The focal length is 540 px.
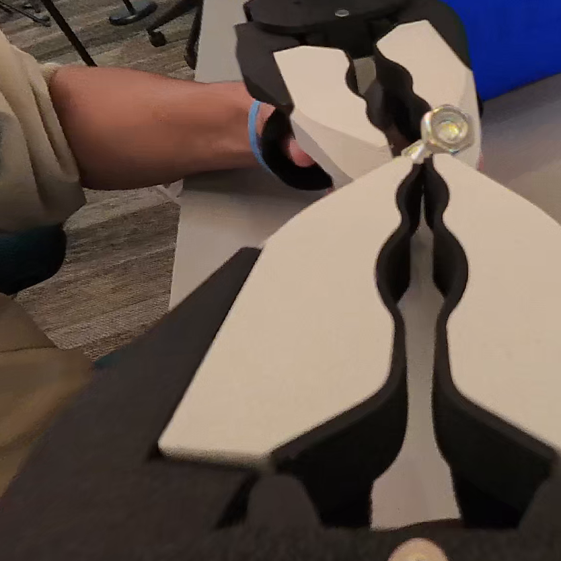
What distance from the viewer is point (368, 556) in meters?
0.054

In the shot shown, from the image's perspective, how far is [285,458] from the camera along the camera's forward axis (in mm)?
69

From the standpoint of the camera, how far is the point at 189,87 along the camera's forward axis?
0.412 metres

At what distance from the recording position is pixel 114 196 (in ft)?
6.215
